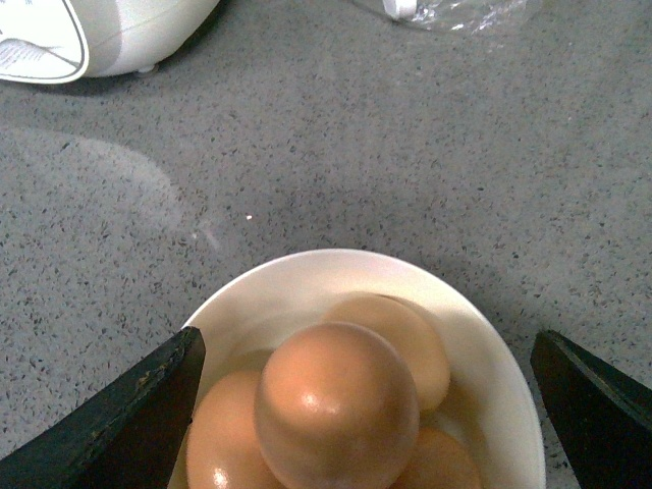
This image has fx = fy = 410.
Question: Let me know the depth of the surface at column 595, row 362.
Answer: 3.3 inches

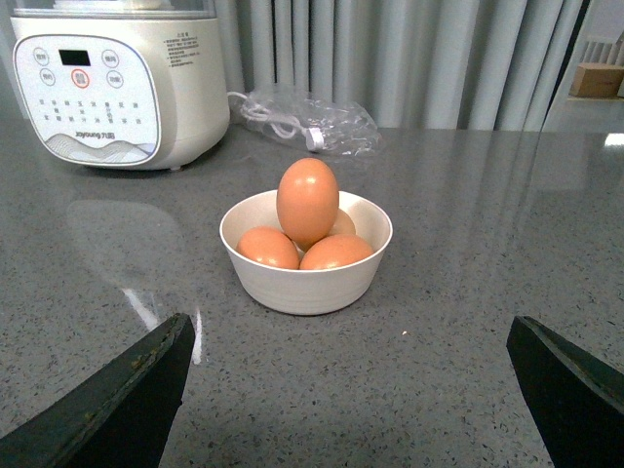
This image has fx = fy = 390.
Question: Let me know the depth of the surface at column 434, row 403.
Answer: 8.0 inches

